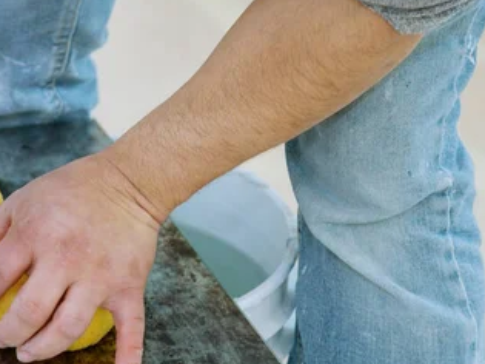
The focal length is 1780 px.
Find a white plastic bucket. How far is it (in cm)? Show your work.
Position in the image: (248, 250)
Edges: (216, 179), (285, 363)
Apparent span = sqrt((285 - 216)**2 + (363 - 179)**2) = 197 px
Real span ~ 19.1 cm
Depth = focal length * real span / apparent span = 1780 * 19.1 / 197 = 172.6 cm
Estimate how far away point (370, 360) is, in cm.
147.2
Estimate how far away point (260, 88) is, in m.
1.30
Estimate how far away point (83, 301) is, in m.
1.33
